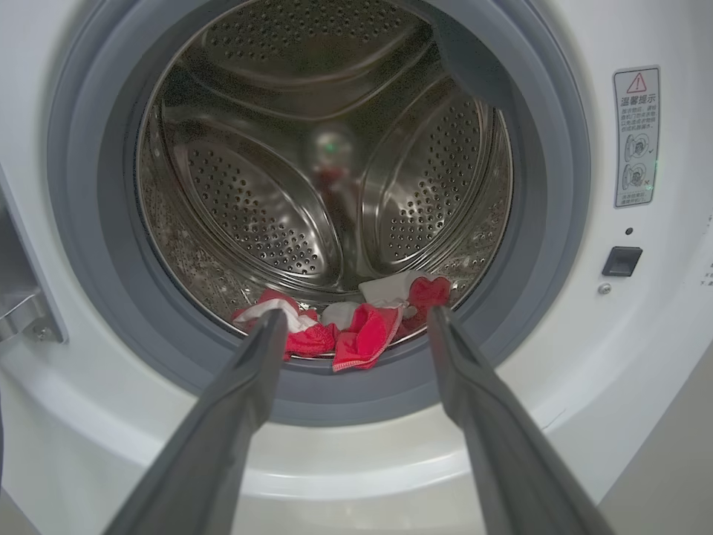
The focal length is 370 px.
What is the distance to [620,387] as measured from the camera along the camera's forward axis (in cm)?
27.9

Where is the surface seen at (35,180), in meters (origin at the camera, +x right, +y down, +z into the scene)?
(-0.180, -0.049, 0.196)

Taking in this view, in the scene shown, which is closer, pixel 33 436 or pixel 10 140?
pixel 10 140

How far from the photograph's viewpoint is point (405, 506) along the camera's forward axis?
0.34 m

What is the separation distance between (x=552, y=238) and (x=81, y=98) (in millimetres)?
279

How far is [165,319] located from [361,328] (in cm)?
17.3

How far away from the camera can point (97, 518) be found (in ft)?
1.09

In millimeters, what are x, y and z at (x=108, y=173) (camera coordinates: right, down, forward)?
(-145, -55, 207)

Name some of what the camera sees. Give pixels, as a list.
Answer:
- shiny steel drum [252, 208]

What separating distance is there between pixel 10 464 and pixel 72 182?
10.62 inches

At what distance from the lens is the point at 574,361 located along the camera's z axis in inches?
11.28

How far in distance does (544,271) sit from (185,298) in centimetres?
28.4

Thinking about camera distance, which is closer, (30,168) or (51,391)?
(30,168)

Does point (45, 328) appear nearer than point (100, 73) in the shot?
No

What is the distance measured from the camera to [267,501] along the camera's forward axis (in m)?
0.33

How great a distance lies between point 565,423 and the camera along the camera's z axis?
0.973ft

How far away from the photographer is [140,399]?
0.925ft

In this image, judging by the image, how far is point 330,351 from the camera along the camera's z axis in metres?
0.35
